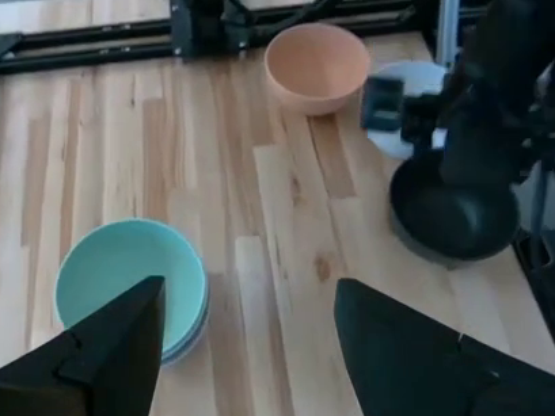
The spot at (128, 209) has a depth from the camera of 59.2 cm.
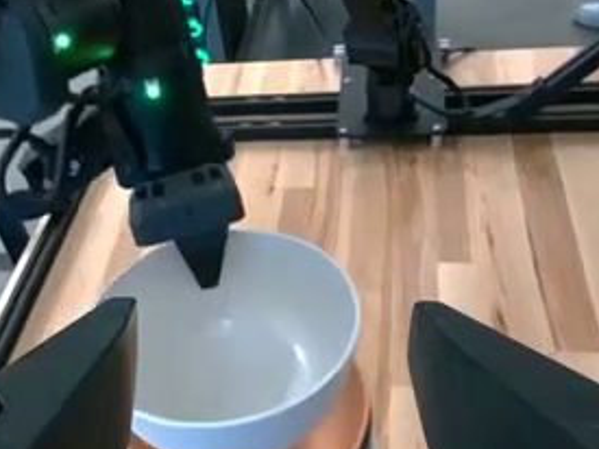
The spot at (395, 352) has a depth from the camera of 63.6 cm.
